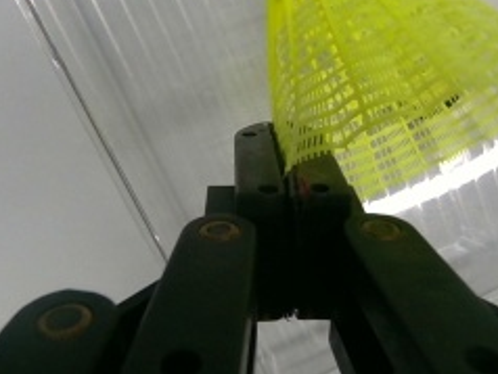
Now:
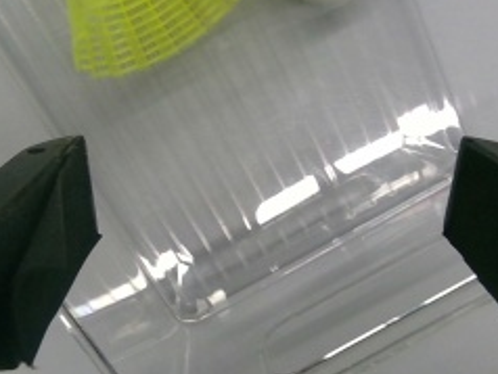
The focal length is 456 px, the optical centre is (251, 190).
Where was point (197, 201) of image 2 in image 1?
hidden
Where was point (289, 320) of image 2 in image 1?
out of view
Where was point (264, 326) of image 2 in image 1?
out of view
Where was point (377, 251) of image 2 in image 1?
hidden
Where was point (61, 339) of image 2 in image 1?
out of view
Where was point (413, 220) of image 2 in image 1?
hidden
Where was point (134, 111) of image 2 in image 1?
hidden
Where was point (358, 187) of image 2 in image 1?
hidden
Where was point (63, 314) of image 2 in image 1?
out of view
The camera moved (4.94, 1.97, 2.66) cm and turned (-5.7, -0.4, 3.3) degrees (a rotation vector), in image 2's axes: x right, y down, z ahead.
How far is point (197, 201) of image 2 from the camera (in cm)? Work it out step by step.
Same point in image 1: hidden, so can't triangulate
Depth by eye ≈ 19.4 cm
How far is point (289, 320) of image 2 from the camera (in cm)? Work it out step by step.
Same point in image 1: out of view, so can't triangulate
Depth by eye ≈ 21.6 cm
